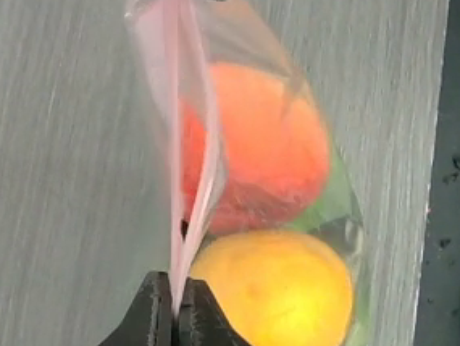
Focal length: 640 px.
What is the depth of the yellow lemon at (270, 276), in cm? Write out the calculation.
True size ≈ 5.5 cm
Edges: (230, 236), (339, 345)
Apparent size = √((339 − 230)² + (345 − 236)²) = 154 px
Distance from the camera = focal length × true size ÷ apparent size = 640 × 5.5 ÷ 154 = 22.9 cm
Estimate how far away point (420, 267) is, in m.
0.423
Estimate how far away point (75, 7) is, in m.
0.494
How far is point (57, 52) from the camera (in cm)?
48.7
